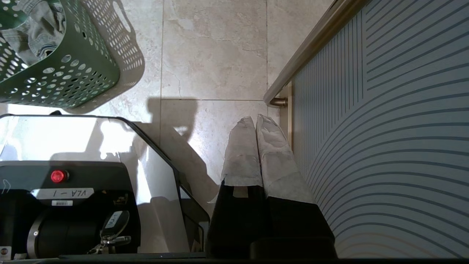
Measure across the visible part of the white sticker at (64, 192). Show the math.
Real size ≈ 12.2 cm
Endpoints: (31, 194), (93, 192)
Size in pixels = √((93 - 31)² + (194 - 192)²) = 62 px
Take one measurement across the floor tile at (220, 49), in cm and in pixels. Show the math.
Real size ≈ 32.1 cm
Endpoints: (163, 49), (265, 49)
Size in pixels = 265 - 163 = 102 px
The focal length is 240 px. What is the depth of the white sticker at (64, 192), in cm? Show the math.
Depth = focal length · real size / size in pixels = 240 · 12.2 / 62 = 47.2 cm
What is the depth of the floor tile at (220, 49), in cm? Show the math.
Depth = focal length · real size / size in pixels = 240 · 32.1 / 102 = 75.5 cm
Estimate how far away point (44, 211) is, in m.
0.486
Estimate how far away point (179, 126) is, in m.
0.720
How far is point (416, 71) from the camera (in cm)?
22.0
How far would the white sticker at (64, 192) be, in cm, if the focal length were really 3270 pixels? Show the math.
Depth = focal length · real size / size in pixels = 3270 · 12.2 / 62 = 643.5 cm
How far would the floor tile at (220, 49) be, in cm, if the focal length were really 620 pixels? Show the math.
Depth = focal length · real size / size in pixels = 620 · 32.1 / 102 = 195.1 cm
